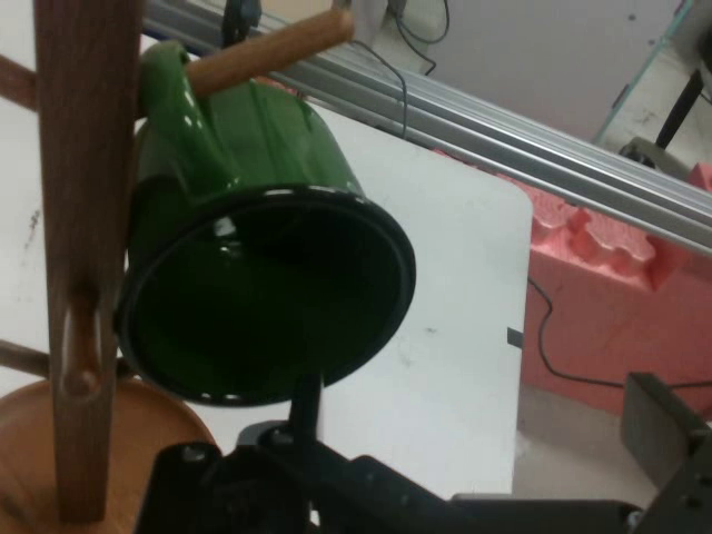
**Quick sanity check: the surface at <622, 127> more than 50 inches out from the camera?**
yep

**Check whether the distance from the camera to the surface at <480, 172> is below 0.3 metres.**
nope

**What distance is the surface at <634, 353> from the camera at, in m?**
1.14

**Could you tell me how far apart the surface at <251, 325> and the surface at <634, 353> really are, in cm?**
104

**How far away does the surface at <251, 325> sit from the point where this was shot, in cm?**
24

